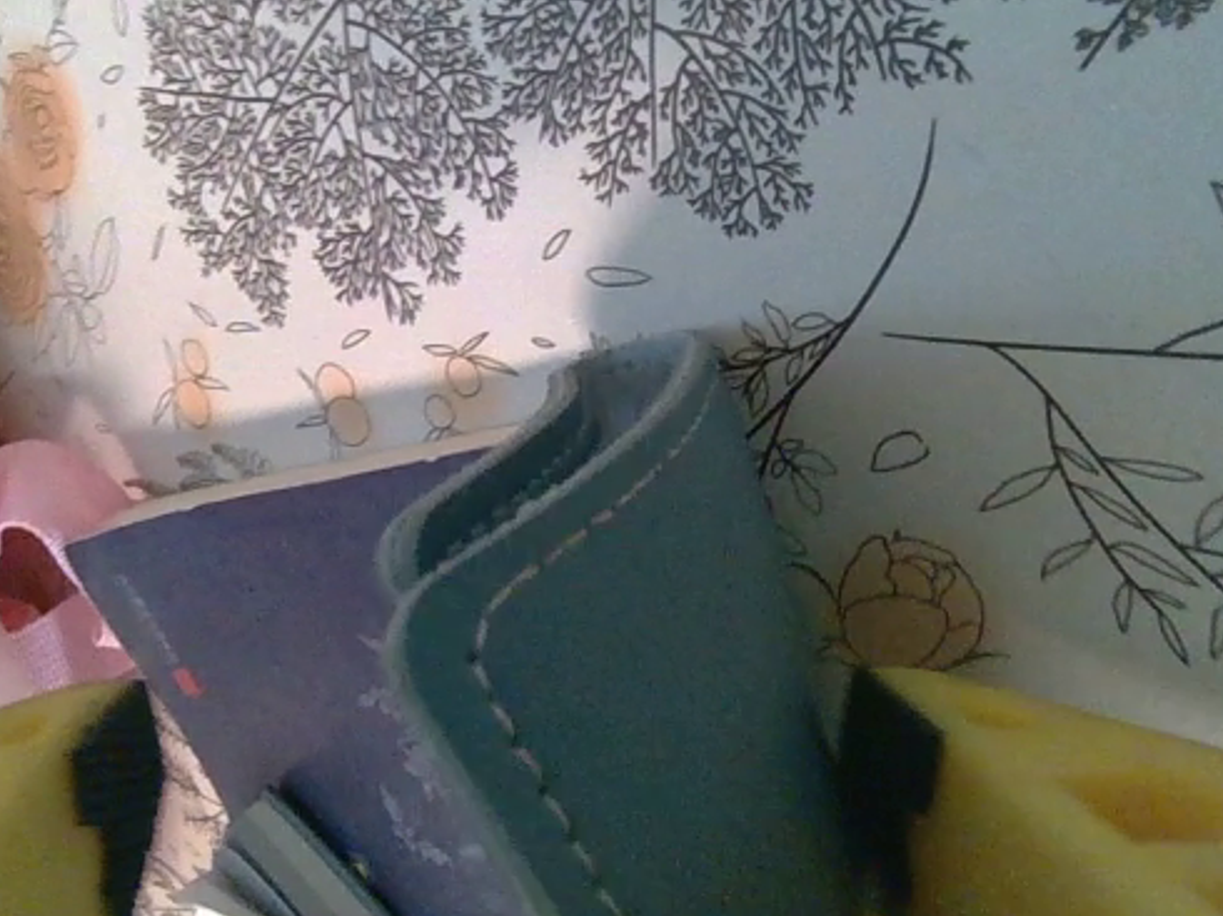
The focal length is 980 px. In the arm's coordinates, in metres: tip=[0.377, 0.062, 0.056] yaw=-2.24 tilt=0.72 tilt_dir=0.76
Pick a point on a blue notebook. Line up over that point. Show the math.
Blue notebook: at (333, 622)
Spot straight below the gripper: (722, 533)
Error right in the image ≈ -0.062 m
Error up in the image ≈ -0.033 m
Image right, in the arm's axes = (cos(yaw), sin(yaw)) = (cos(-2.24), sin(-2.24)) = (-0.620, -0.784)
Image up, in the arm's axes = (-sin(yaw), cos(yaw)) = (0.784, -0.620)
Move = error right · image right + error up · image up = -0.062 · (-0.620, -0.784) + (-0.033) · (0.784, -0.620) = (0.013, 0.069) m
New position = tip + move = (0.377, 0.062) + (0.013, 0.069) = (0.390, 0.131) m
Length of the move = √(0.013² + 0.069²) = 0.070 m
Lined up already (within 0.02 m)? 0.070 ≥ 0.02, so no
